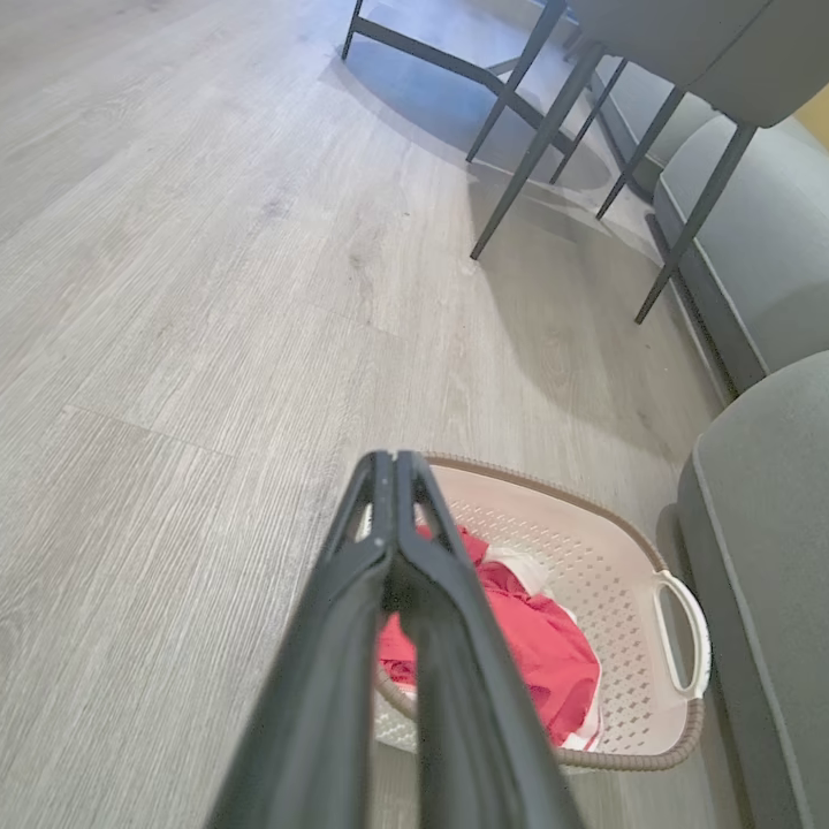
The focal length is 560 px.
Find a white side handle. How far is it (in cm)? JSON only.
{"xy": [669, 583], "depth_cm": 50.7}
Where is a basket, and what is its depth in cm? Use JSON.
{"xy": [521, 514], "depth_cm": 56.6}
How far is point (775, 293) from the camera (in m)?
1.04
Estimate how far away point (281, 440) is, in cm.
65.9
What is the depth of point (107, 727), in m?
0.41
